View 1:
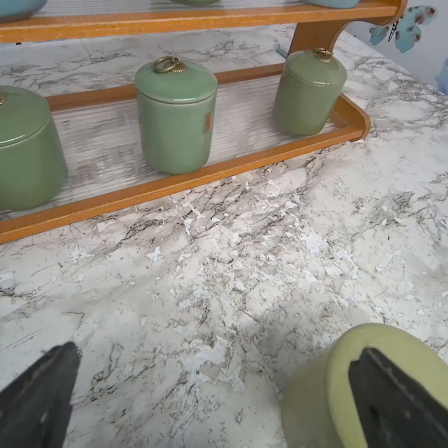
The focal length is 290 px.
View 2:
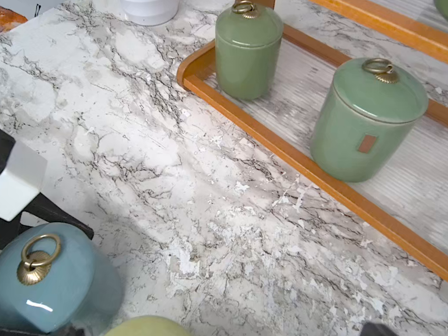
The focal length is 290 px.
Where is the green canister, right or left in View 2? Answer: Right.
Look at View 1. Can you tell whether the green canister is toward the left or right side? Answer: Right.
